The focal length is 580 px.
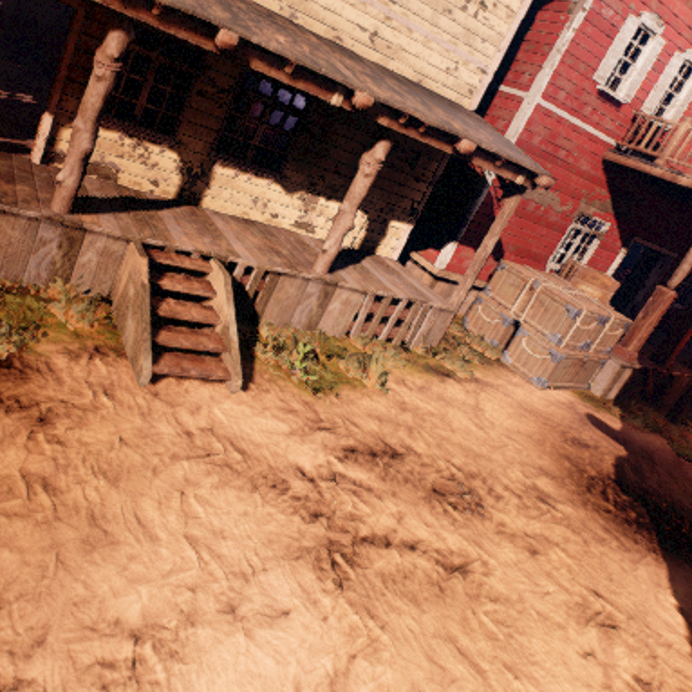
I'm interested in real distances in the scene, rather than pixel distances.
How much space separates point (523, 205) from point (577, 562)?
8.28 metres

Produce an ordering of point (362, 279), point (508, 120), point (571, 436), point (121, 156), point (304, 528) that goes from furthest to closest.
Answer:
point (508, 120) > point (571, 436) > point (362, 279) > point (121, 156) > point (304, 528)

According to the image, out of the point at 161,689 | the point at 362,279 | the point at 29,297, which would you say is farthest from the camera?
the point at 362,279

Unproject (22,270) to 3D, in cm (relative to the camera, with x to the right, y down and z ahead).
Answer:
(-389, -90, 643)

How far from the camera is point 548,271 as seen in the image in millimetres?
15205

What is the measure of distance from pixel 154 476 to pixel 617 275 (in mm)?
22584

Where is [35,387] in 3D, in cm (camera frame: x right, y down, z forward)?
(-296, 39, 526)

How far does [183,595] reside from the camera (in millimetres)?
4345

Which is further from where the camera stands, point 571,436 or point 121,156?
point 571,436

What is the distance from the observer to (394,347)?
10466 millimetres

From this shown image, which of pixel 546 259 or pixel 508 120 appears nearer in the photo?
pixel 508 120

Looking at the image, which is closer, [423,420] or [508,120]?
[423,420]

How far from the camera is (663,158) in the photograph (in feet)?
42.3

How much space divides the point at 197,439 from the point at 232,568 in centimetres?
144

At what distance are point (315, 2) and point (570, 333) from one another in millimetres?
7798

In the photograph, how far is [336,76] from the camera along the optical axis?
6.67 m

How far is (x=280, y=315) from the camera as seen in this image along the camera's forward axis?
29.3 ft

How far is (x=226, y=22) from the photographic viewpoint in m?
5.69

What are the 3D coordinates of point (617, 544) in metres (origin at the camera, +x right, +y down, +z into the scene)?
(3.28, 2.36, 8.28)

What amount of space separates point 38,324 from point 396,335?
624 centimetres

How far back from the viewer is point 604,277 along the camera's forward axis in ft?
47.9

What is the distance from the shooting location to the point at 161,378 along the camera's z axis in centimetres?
640

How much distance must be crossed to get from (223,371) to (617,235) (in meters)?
12.7
